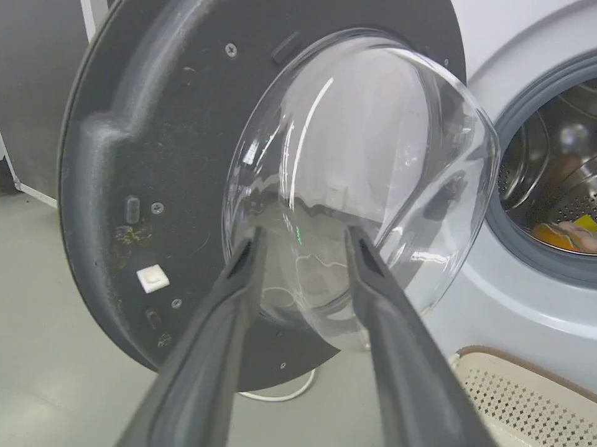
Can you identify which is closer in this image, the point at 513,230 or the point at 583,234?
the point at 513,230

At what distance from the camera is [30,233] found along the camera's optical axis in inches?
50.79

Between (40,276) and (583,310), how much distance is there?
145.0 cm

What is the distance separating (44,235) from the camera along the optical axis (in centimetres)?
127.1

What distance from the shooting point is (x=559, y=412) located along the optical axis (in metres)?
0.489

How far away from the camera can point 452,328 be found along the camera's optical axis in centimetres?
58.1

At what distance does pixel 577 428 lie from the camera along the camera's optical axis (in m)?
0.475

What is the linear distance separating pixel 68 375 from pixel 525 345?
0.946 meters

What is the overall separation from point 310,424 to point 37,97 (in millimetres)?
1068

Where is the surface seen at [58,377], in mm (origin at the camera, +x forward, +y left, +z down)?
(684, 543, 350)

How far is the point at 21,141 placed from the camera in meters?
0.977

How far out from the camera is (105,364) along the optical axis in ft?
2.353

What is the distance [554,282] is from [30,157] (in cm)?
142.6

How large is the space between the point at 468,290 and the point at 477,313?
47mm

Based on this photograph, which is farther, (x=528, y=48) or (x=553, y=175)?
(x=553, y=175)

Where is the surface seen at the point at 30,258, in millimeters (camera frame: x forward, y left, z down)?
(1129, 998, 131)

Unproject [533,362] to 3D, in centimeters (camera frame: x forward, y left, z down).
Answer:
(51.1, -41.6, 24.7)

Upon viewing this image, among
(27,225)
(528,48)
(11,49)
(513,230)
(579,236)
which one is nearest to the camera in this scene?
(528,48)

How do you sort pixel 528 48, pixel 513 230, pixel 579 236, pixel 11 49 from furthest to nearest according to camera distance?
pixel 11 49 → pixel 579 236 → pixel 513 230 → pixel 528 48

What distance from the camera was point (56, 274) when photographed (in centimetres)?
103.7

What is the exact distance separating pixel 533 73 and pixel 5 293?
4.690ft

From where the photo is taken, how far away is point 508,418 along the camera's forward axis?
0.546 meters
